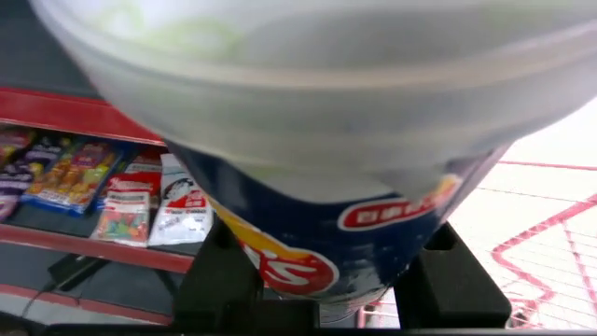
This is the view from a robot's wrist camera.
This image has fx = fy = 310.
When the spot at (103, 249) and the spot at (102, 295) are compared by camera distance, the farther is the spot at (102, 295).
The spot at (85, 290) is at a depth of 103 cm.
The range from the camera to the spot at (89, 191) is 73 cm.
